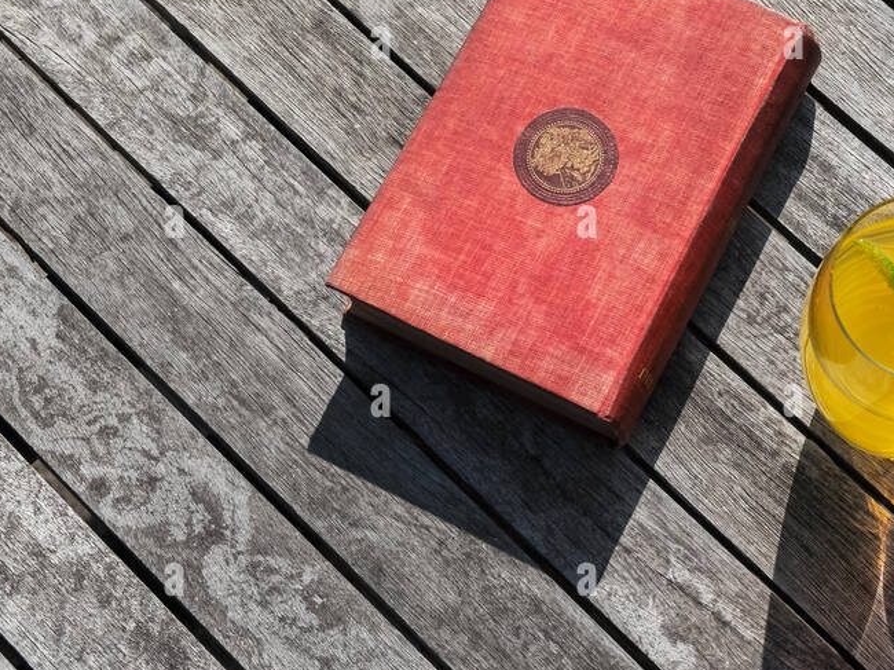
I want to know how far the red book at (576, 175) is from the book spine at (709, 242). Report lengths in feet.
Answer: Approximately 0.2 feet
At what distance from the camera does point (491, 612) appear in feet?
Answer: Approximately 4.1 feet
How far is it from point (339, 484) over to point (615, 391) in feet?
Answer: Approximately 0.4 feet
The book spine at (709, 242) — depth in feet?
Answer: Approximately 4.3 feet
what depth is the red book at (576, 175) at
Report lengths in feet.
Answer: Approximately 4.3 feet
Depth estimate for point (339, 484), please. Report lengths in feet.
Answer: Approximately 4.2 feet
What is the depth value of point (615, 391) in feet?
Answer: Approximately 4.1 feet
